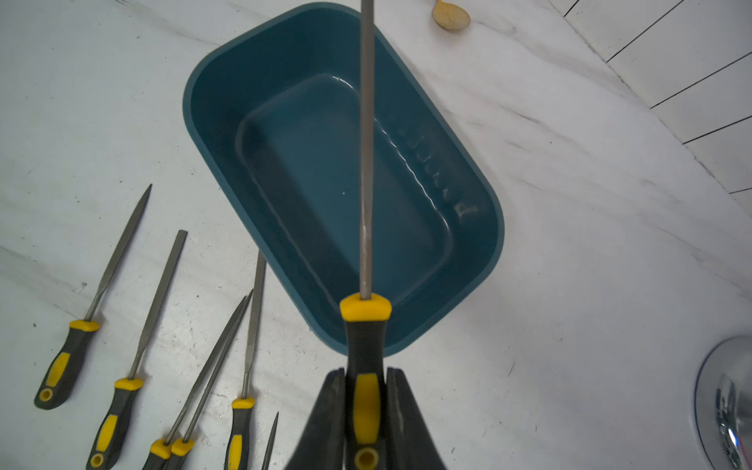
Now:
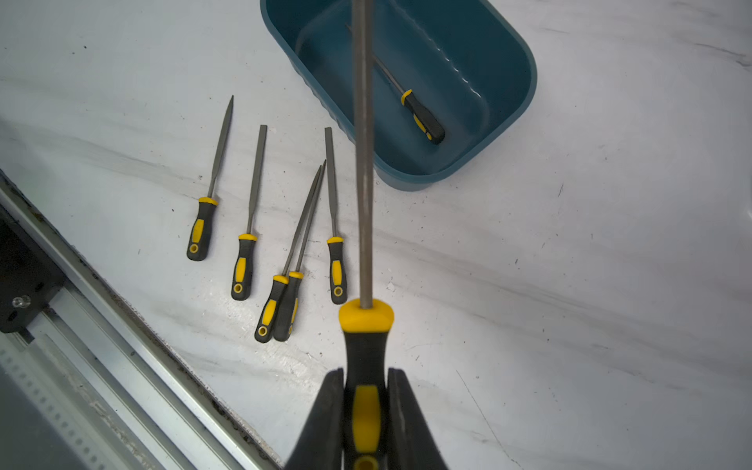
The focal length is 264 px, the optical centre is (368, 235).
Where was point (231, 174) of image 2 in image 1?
[127, 288]
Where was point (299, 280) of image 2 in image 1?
[184, 456]
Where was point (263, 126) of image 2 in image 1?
[183, 231]
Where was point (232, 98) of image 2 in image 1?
[149, 187]
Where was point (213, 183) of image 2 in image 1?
[98, 298]
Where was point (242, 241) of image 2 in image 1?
[119, 391]
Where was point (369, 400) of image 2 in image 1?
on the gripper
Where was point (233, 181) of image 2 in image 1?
[128, 297]
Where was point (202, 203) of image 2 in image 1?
[74, 330]
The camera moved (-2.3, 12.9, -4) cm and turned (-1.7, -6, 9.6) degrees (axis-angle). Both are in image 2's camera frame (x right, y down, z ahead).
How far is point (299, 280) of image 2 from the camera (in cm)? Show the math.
Match in image 1: (184, 456)
Lens distortion: small, but non-square pixels can throw off triangulation
Depth ≈ 25.8 cm
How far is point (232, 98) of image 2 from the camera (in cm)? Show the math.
Match in image 1: (149, 187)
Lens distortion: small, but non-square pixels can throw off triangulation
Depth ≈ 29.8 cm
